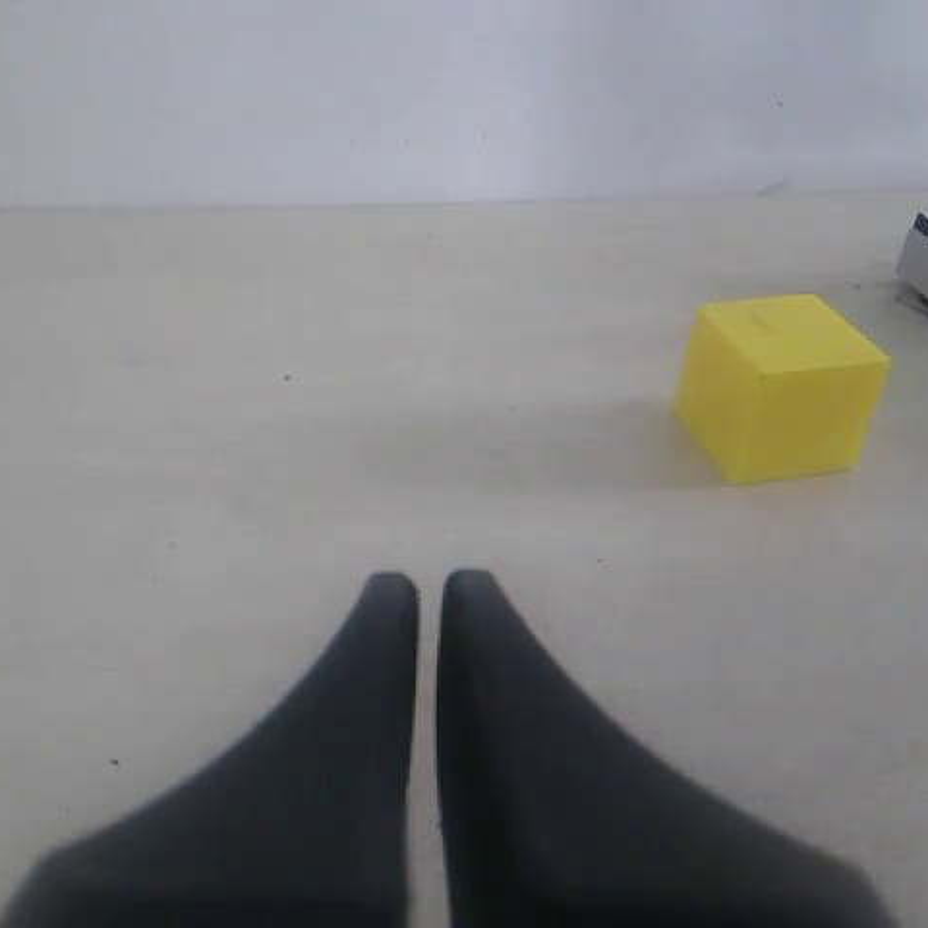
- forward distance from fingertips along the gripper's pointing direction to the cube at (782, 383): 27.5 cm
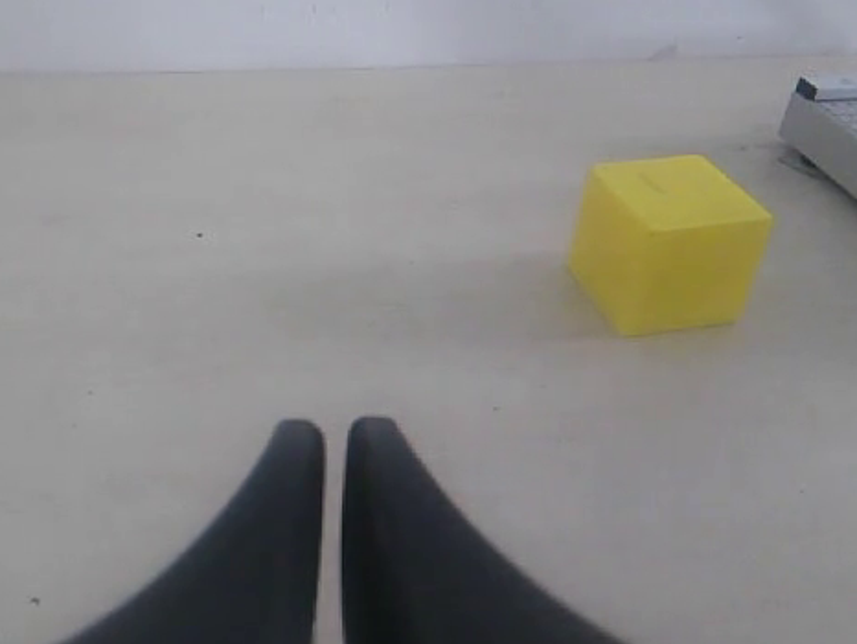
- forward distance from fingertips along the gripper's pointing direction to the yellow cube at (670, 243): 27.5 cm
